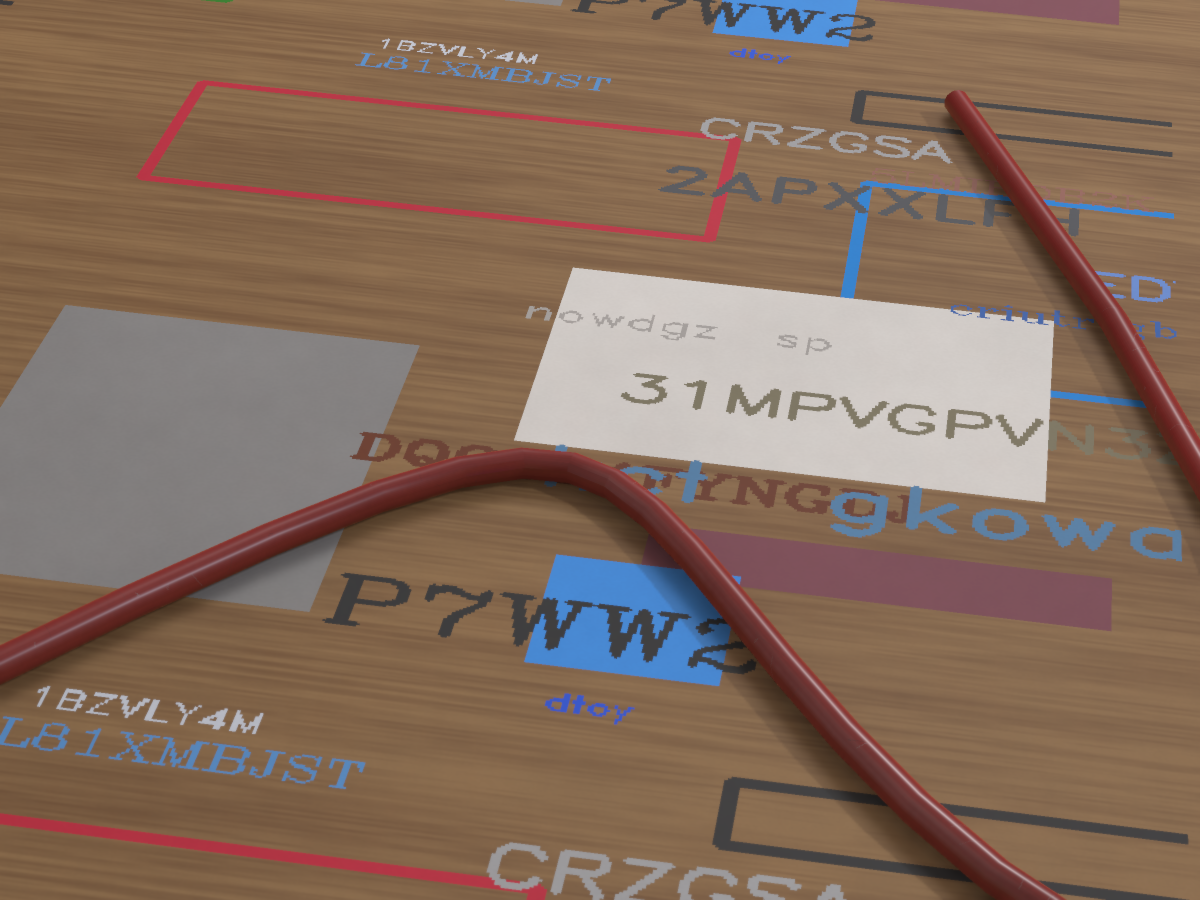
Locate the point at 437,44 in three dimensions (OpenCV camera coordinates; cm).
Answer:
(-4.4, -10.9, 85.5)

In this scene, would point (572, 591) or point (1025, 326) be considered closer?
point (572, 591)

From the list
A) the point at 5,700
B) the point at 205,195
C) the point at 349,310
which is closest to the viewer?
the point at 5,700

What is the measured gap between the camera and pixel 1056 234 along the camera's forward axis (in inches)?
29.89

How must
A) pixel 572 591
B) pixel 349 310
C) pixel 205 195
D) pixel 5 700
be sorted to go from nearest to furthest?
pixel 5 700 < pixel 572 591 < pixel 349 310 < pixel 205 195

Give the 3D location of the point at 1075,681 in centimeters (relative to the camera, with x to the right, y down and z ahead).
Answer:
(9.1, 4.4, 60.7)

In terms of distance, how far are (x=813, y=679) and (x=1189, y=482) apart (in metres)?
0.120

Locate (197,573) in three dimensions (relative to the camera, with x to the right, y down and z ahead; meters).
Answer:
(-0.078, 0.024, 0.615)

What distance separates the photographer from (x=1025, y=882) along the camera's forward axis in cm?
54.2

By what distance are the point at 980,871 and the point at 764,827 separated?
40mm

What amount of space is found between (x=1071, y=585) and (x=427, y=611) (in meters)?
0.129

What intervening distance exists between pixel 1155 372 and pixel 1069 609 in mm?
92

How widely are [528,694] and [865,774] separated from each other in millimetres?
66

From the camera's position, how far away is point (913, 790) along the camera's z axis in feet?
1.848

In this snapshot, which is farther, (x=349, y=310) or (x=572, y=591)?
(x=349, y=310)

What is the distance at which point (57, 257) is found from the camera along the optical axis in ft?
2.419

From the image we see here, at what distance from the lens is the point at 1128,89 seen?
85.2cm

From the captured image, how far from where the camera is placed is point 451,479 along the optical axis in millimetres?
652

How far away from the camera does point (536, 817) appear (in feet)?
1.843

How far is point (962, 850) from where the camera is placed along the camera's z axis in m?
0.551

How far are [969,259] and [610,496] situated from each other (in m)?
0.149

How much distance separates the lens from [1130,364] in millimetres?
708

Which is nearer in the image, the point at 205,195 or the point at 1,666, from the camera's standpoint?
the point at 1,666
